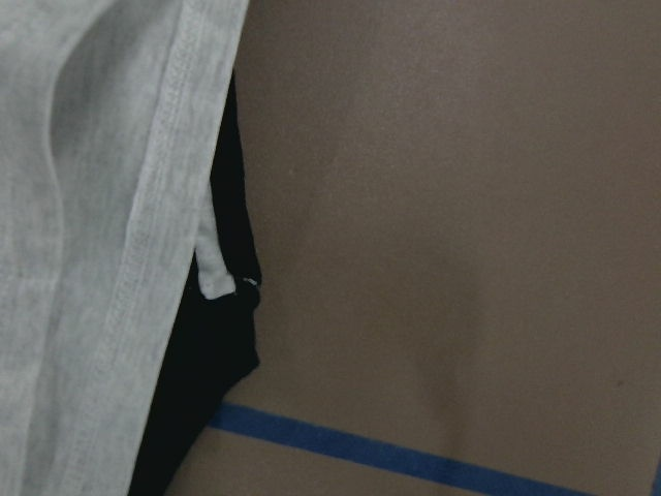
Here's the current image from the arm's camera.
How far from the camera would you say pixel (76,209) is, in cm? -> 15.3 cm or so.
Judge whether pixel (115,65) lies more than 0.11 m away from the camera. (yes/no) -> Yes
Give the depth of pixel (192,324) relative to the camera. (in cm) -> The camera is 15.6 cm from pixel (192,324).
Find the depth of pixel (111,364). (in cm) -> It's 15.3 cm away.
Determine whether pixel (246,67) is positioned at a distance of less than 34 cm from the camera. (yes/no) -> Yes
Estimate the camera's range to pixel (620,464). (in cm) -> 19.9 cm from the camera.
